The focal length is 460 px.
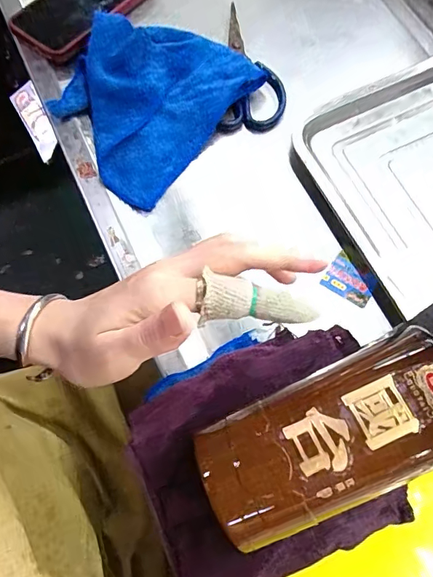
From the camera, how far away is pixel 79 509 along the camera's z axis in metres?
0.40

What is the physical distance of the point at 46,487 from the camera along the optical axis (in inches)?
15.25

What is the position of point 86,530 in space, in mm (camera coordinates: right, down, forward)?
(-112, 207, 384)

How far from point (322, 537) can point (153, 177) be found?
1.109 ft

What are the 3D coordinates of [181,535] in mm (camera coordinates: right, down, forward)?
(-24, 170, 309)

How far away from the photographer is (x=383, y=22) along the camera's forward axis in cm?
55.1

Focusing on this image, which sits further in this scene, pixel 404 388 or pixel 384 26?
pixel 384 26

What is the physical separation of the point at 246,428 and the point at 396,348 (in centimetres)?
10.5

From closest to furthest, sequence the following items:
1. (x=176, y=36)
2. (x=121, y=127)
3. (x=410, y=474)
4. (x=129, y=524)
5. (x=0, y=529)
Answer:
(x=0, y=529) → (x=410, y=474) → (x=129, y=524) → (x=121, y=127) → (x=176, y=36)

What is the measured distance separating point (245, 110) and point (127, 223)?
0.557 feet

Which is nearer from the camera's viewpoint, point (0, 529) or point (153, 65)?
point (0, 529)

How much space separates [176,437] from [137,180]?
25.0 cm

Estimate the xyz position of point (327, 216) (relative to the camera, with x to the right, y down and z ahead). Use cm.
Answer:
(10.8, -7.0, 44.8)

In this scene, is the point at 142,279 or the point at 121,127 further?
the point at 121,127

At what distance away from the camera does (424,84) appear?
490mm

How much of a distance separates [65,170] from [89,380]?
100.1 cm

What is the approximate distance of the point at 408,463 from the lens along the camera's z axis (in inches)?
10.32

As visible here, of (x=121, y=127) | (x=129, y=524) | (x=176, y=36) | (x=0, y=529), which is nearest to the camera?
(x=0, y=529)

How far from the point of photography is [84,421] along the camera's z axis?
463mm

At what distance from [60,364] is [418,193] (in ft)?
1.23

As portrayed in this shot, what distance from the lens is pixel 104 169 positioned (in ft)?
1.46

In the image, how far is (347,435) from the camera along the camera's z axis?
25.0 centimetres

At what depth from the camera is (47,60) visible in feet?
1.63
